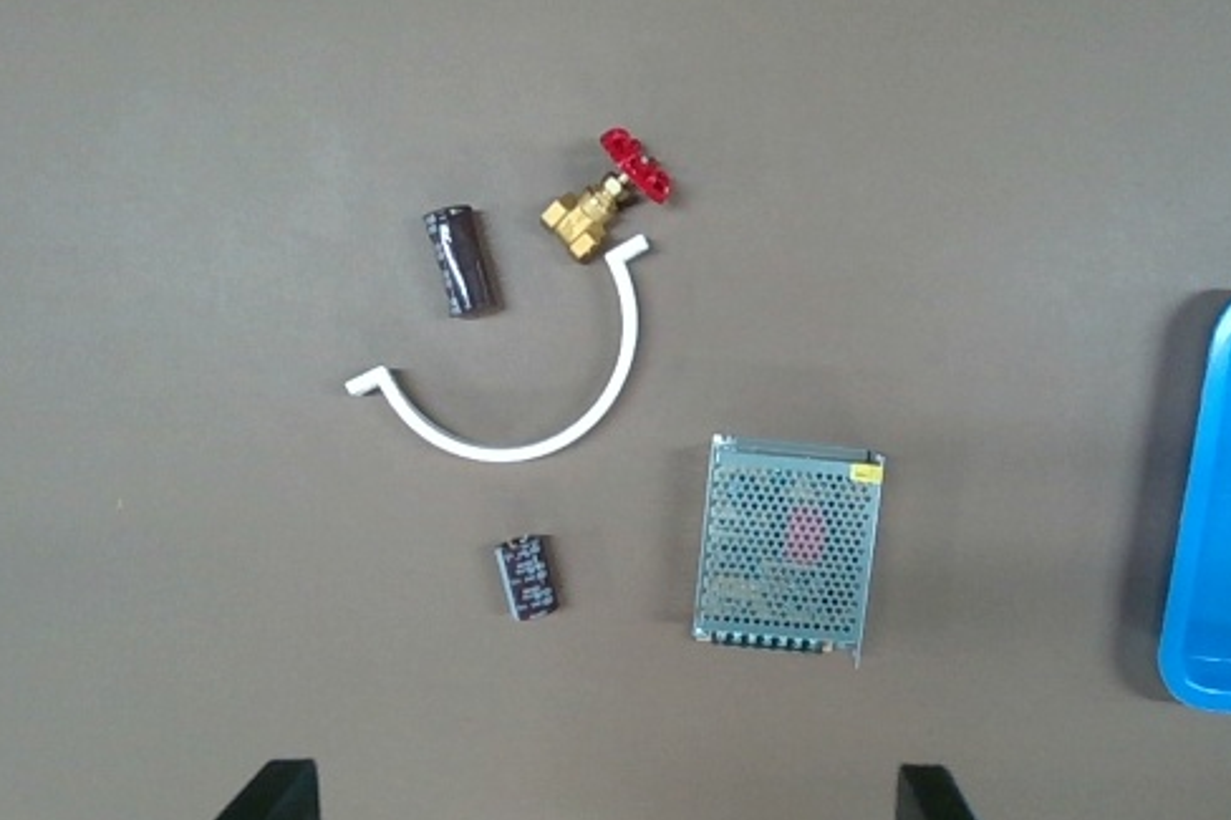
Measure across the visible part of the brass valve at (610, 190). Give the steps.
Actual span ~ 6.7 cm
Edge pixels: (561, 235), (647, 157)
Span in the image = sqrt((647 - 561)**2 + (235 - 157)**2) = 116 px
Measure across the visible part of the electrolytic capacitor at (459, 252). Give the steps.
Actual span ~ 6.2 cm
Edge pixels: (447, 209), (477, 313)
Span in the image = sqrt((477 - 447)**2 + (313 - 209)**2) = 108 px
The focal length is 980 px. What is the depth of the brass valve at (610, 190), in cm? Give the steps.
Depth = focal length * actual span / span in the image = 980 * 6.7 / 116 = 56.6 cm
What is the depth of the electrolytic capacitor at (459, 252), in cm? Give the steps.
Depth = focal length * actual span / span in the image = 980 * 6.2 / 108 = 56.3 cm
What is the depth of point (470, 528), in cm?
61.4
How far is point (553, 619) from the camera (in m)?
0.622
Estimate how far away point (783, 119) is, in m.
0.588
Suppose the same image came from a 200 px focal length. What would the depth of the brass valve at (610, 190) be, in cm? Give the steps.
Depth = focal length * actual span / span in the image = 200 * 6.7 / 116 = 11.6 cm
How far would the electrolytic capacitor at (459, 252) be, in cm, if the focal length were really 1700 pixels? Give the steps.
Depth = focal length * actual span / span in the image = 1700 * 6.2 / 108 = 97.6 cm
